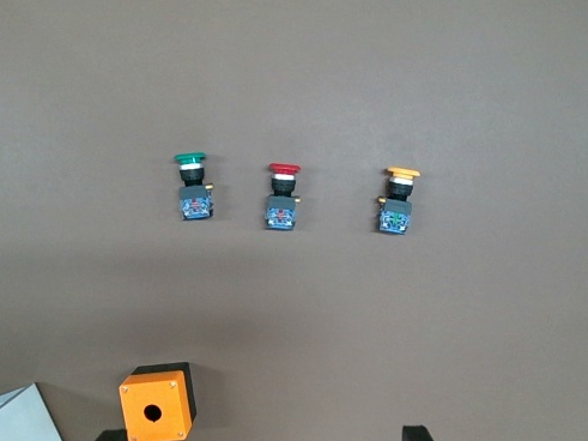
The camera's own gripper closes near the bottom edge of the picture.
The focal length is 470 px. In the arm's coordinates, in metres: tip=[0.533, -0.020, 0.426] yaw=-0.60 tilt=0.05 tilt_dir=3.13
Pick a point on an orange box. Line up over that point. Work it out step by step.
Orange box: at (156, 393)
Where the gripper would land: (297, 265)
Error right in the picture: about -0.170 m
Error up in the picture: about -0.146 m
Picture right, in the arm's axes = (cos(yaw), sin(yaw)) = (cos(-0.60), sin(-0.60)) = (0.825, -0.565)
Picture up, in the arm's axes = (-sin(yaw), cos(yaw)) = (0.565, 0.825)
Move = error right * picture right + error up * picture up = -0.170 * (0.825, -0.565) + (-0.146) * (0.565, 0.825) = (-0.223, -0.024) m
Goal = tip + move = (0.533, -0.020) + (-0.223, -0.024) = (0.310, -0.044) m
Distance to move = sqrt((-0.223)^2 + (-0.024)^2) = 0.224 m
Lined up to begin with (within 0.02 m)? 0.224 >= 0.02, so no
